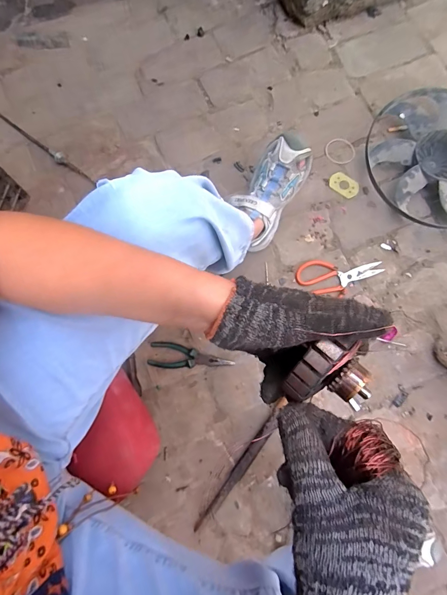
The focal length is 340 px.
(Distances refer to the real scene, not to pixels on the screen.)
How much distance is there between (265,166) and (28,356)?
541mm

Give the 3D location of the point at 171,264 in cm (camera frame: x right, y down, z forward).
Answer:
(-4.0, -2.5, 25.7)

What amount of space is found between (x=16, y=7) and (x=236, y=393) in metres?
1.214

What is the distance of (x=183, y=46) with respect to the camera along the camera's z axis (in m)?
0.902

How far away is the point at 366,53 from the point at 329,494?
1.077 metres

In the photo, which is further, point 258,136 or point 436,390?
point 258,136

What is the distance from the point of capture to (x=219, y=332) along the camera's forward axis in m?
0.249

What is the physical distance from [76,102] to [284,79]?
0.551 m

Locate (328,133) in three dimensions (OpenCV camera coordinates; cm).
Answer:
(26.5, -41.6, 85.0)

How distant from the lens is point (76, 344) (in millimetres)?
357

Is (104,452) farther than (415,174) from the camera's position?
No

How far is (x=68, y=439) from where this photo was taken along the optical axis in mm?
438

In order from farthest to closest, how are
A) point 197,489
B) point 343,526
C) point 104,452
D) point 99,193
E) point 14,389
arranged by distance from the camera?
point 197,489 > point 104,452 > point 14,389 > point 99,193 > point 343,526

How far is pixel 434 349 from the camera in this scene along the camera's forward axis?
73.9 cm

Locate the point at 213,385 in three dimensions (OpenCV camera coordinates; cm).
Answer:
(-2.2, 19.6, 74.2)

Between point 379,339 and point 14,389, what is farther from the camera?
point 379,339

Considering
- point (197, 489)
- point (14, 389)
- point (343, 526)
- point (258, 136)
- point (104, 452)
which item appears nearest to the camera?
point (343, 526)

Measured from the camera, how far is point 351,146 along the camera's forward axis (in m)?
0.837

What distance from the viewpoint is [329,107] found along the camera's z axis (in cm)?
86.4

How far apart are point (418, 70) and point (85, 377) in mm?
1070

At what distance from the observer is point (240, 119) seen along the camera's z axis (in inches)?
34.01

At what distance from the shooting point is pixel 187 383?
74.7cm

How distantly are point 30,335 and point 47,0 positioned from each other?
1.091 meters
